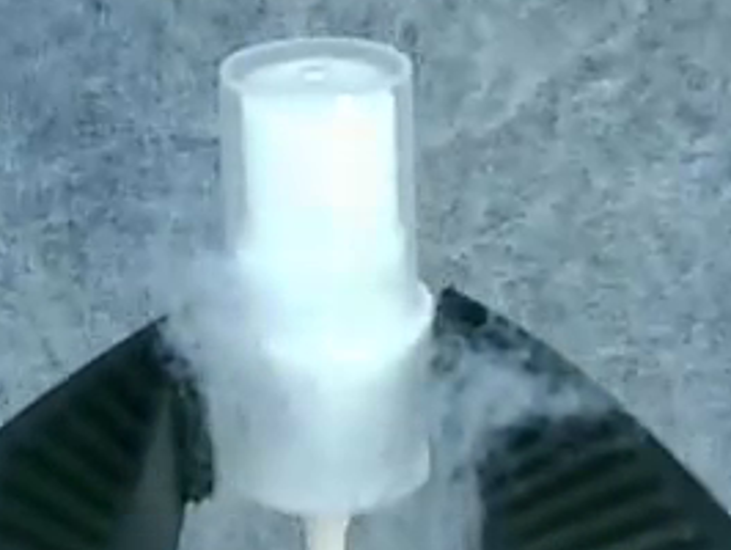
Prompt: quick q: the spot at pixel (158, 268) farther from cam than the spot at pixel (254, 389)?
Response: Yes

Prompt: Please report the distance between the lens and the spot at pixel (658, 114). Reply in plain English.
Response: That's 15.9 cm.

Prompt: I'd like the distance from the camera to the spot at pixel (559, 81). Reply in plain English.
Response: 15.9 cm from the camera.

